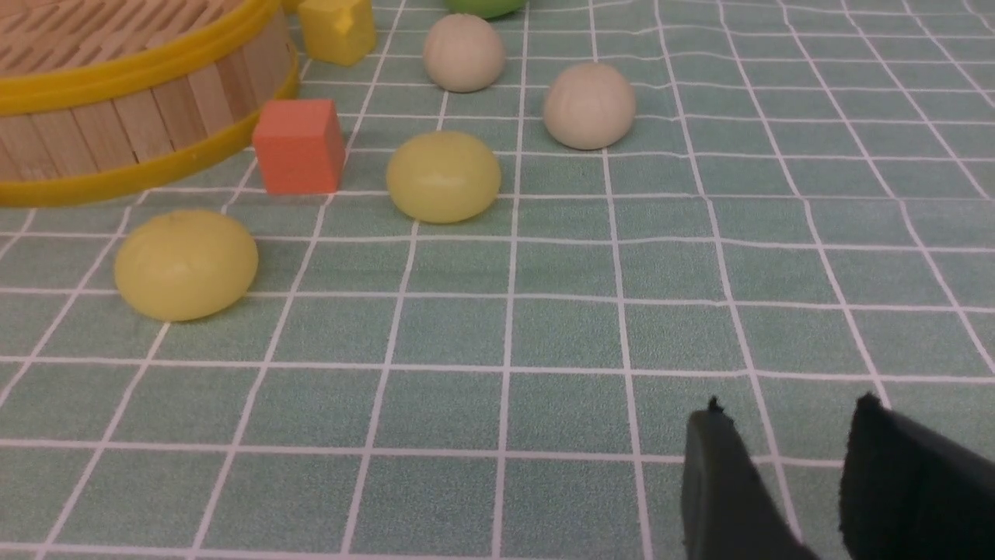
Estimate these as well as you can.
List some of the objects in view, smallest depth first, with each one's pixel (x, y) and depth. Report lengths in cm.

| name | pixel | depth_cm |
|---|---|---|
| yellow potato | [179, 265] | 28.2 |
| yellow potato | [446, 176] | 32.4 |
| round wooden basket | [100, 99] | 33.4 |
| red block | [298, 145] | 34.7 |
| beige ball | [590, 105] | 37.7 |
| beige ball | [462, 53] | 42.5 |

